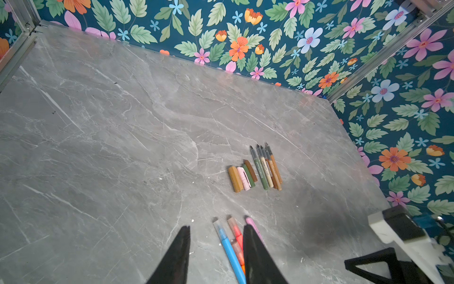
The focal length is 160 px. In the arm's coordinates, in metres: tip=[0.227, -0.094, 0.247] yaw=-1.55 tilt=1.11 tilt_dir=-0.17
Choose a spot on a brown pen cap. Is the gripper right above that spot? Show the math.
Brown pen cap: pixel (246, 162)
Going straight down, the gripper lands at: (168, 254)
Error right in the image ≈ 0.170 m
Error up in the image ≈ 0.193 m
Image right, in the arm's axes = (cos(yaw), sin(yaw)) = (cos(-1.55), sin(-1.55)) = (0.021, -1.000)
Image up, in the arm's axes = (-sin(yaw), cos(yaw)) = (1.000, 0.021)
Move = error right * image right + error up * image up = 0.170 * (0.021, -1.000) + 0.193 * (1.000, 0.021) = (0.197, -0.166) m
New position = tip + move = (0.227, -0.094) + (0.197, -0.166) = (0.424, -0.260) m
Distance to move = sqrt(0.197^2 + (-0.166)^2) = 0.258 m
Lined up (within 0.02 m)? 0.258 >= 0.02, so no
